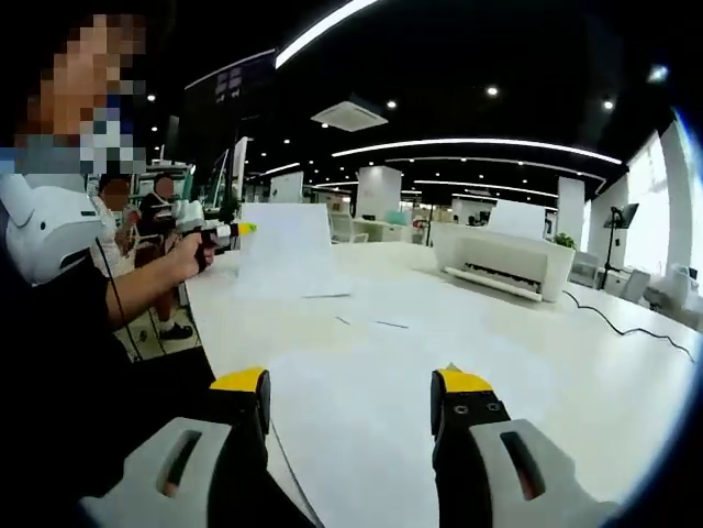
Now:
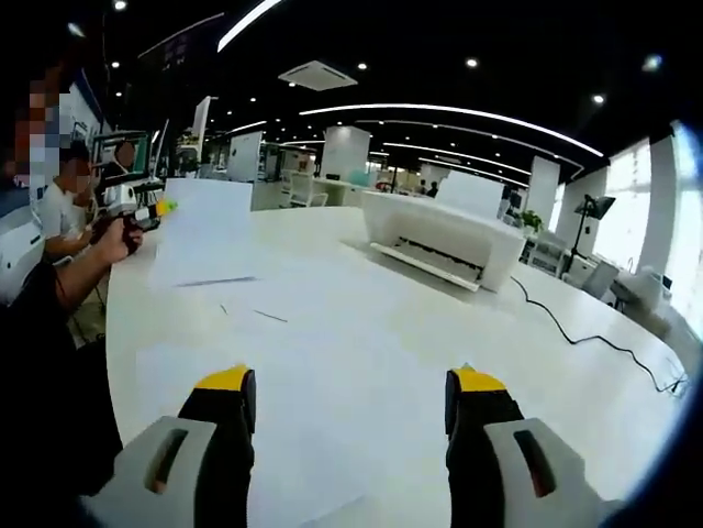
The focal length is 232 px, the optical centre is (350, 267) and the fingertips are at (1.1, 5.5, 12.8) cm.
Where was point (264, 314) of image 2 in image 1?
[383, 323]
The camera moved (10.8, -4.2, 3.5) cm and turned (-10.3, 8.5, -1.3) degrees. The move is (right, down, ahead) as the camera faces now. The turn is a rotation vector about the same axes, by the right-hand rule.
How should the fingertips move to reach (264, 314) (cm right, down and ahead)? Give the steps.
Same point in image 1: (383, 323)
Lens distortion: too large to triangulate
Estimated depth ≈ 28.5 cm
Right of the camera ≈ -11.3 cm
Down from the camera ≈ 6.0 cm
From the fingertips = (right, down, depth) − fingertips = (-11.3, 6.0, 28.5) − (1.1, 5.5, 12.8) = (-12.4, 0.5, 15.7) cm
If I closed now, would that point be between the fingertips? no
